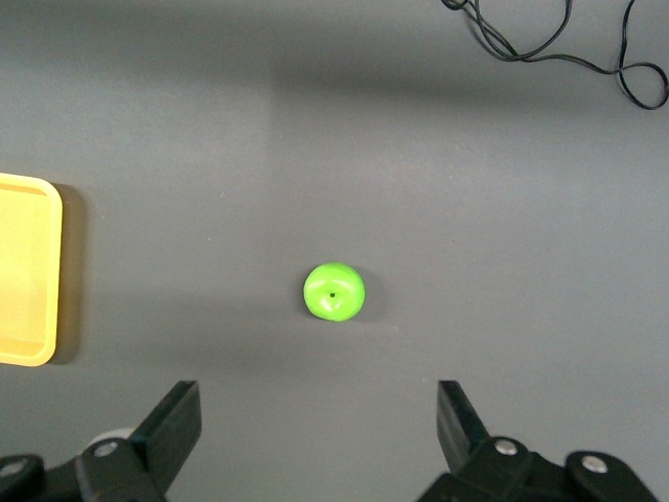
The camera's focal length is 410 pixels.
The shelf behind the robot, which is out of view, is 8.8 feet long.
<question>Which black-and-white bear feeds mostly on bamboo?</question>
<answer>The giant panda</answer>
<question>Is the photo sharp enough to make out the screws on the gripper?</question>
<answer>Yes, it's fairly sharp</answer>
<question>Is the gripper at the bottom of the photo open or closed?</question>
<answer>Open</answer>
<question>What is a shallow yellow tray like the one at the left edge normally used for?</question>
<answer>Holding or carrying items</answer>
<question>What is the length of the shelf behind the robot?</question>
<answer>8.8 feet</answer>
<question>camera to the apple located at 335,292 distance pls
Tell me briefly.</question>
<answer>About 51.4cm from the camera.</answer>
